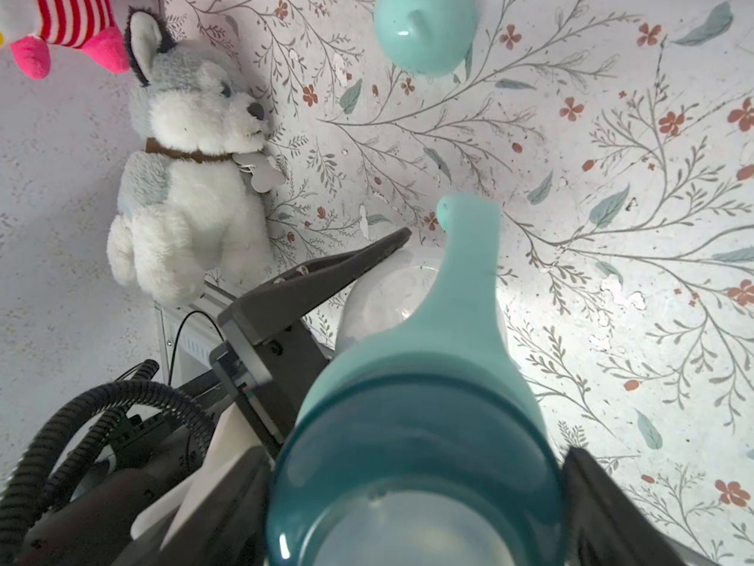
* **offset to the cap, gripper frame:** right 0.1 inches / up 3.9 inches / forward 8.8 inches
